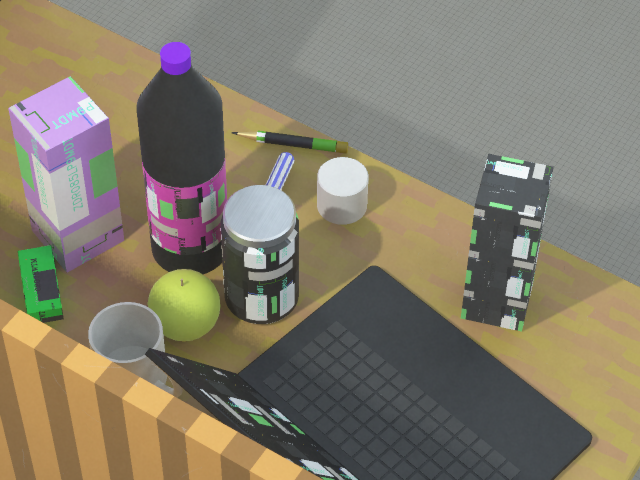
the jar located at 260,254 vs point 545,145 closest	jar located at 260,254
point 550,207 vs point 470,467 closest	point 470,467
the bottle located at 183,163 vs point 430,110 closest	bottle located at 183,163
depth of point 100,222 (m)	1.93
the box located at 505,241 camera range (m)	1.80
the marker located at 296,141 depth value (m)	2.06
estimated depth of point 294,330 (m)	1.90
